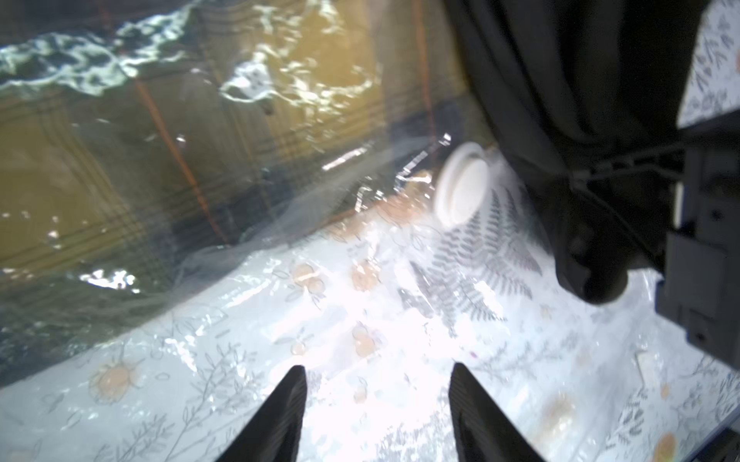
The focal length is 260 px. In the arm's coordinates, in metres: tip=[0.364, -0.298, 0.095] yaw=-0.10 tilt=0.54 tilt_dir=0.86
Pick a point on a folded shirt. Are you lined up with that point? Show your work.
Folded shirt: at (159, 159)
Going straight down, the gripper lands at: (336, 311)
Offset right in the picture ≈ -0.077 m
Offset up in the picture ≈ 0.078 m
Picture right, in the arm's axes = (cos(yaw), sin(yaw)) = (cos(-0.10), sin(-0.10)) = (0.995, -0.100)
Picture up, in the arm's axes = (-sin(yaw), cos(yaw)) = (0.100, 0.995)
Move = offset right × picture right + offset up × picture up = -0.077 × (0.995, -0.100) + 0.078 × (0.100, 0.995) = (-0.069, 0.085) m
Goal = tip + move = (0.364, -0.298) + (-0.069, 0.085) = (0.295, -0.213) m
Distance to move = √((-0.069)² + 0.085²) = 0.109 m
Lined up (within 0.02 m)? 0.109 ≥ 0.02, so no
